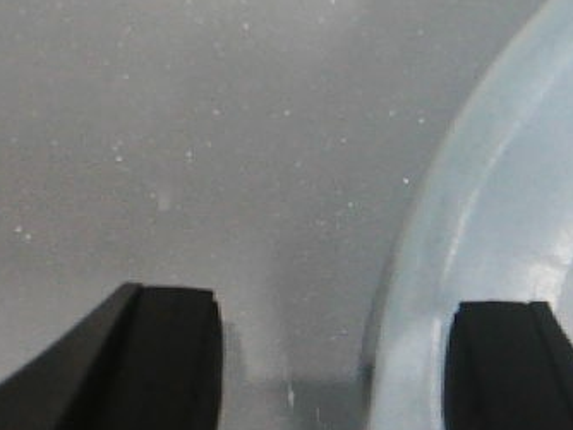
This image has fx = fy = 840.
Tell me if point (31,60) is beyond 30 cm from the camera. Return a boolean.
False
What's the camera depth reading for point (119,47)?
Approx. 13.6 cm.
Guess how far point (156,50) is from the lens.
Approx. 13.7 cm.
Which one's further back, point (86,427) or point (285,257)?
Point (285,257).
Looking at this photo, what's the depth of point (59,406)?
Approx. 8.6 cm.
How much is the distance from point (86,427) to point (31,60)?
Approx. 6.9 cm.
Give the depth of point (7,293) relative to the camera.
Approx. 14.5 cm.
